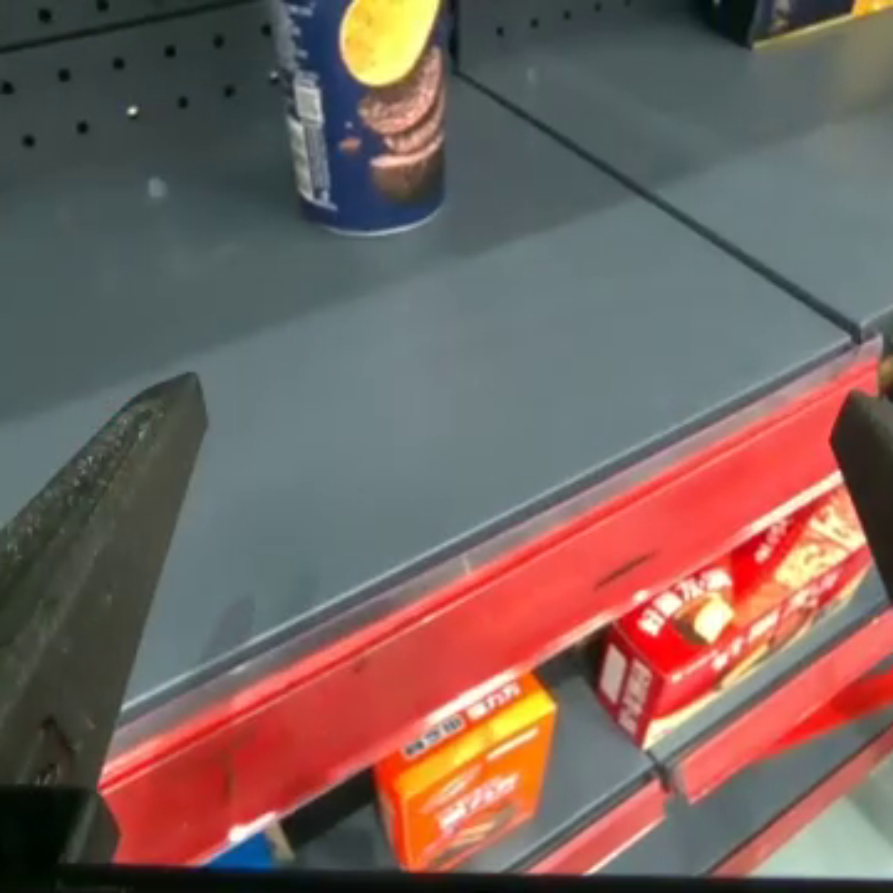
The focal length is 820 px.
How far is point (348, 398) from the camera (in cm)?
25.7
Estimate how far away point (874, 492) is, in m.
0.115
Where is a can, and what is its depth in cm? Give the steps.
Location: (363, 48)
Endpoints: (286, 117), (442, 117)
Span in pixels = 442 - 286 = 156 px
Physical span: about 5.5 cm
Distance = focal length * physical span / span in pixels = 820 * 5.5 / 156 = 28.9 cm
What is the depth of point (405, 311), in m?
0.283
